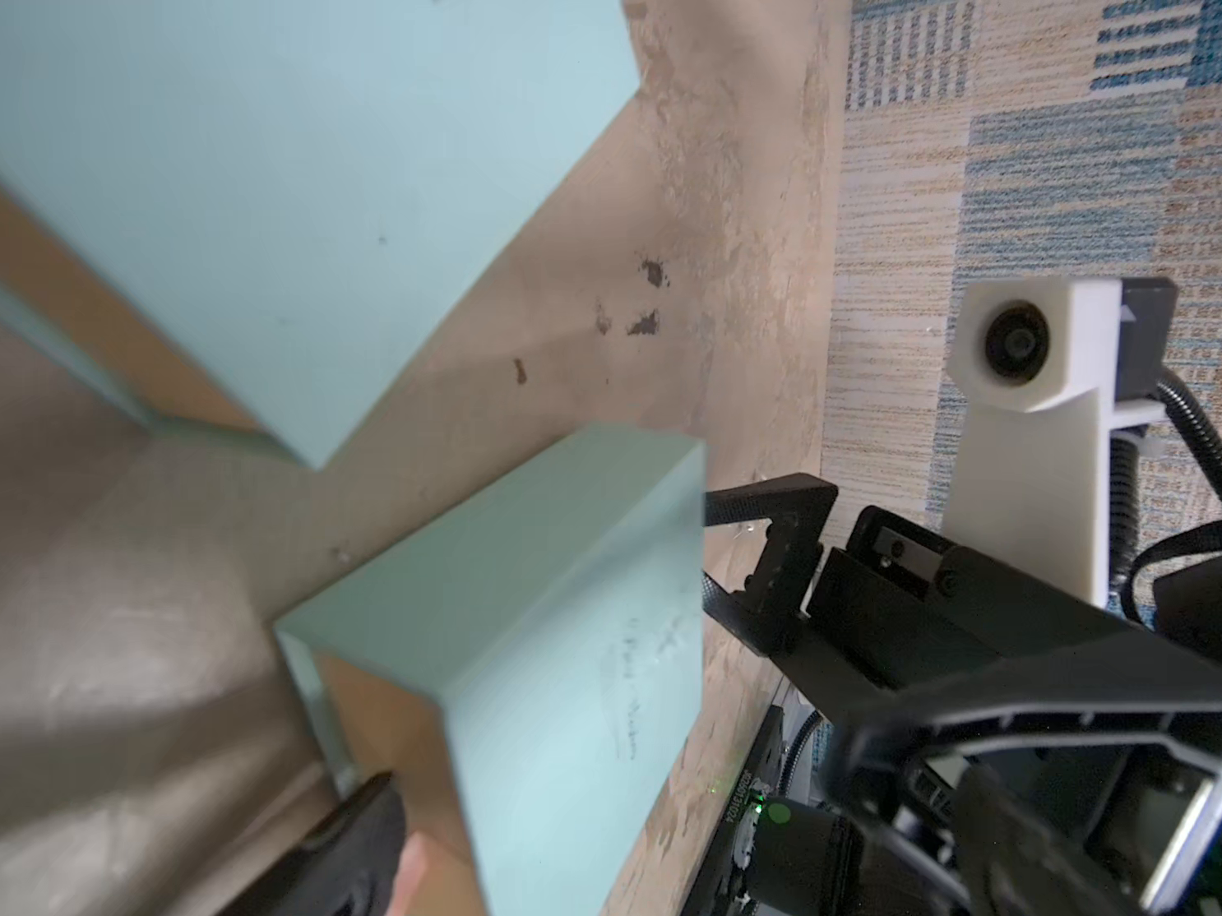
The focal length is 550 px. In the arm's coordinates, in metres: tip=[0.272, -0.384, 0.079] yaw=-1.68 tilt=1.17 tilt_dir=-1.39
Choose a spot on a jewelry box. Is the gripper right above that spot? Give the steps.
Jewelry box: pixel (548, 616)
Spot straight below the gripper: (574, 753)
Gap right in the picture ≈ -0.006 m
Gap up in the picture ≈ 0.029 m
Picture right, in the arm's axes = (cos(yaw), sin(yaw)) = (cos(-1.68), sin(-1.68)) = (-0.109, -0.994)
Picture up, in the arm's axes = (-sin(yaw), cos(yaw)) = (0.994, -0.109)
Move = gap right × picture right + gap up × picture up = -0.006 × (-0.109, -0.994) + 0.029 × (0.994, -0.109) = (0.029, 0.003) m
Goal = tip + move = (0.272, -0.384) + (0.029, 0.003) = (0.301, -0.381) m
Length of the move = √(0.029² + 0.003²) = 0.029 m
Lined up (within 0.02 m)? 0.029 ≥ 0.02, so no
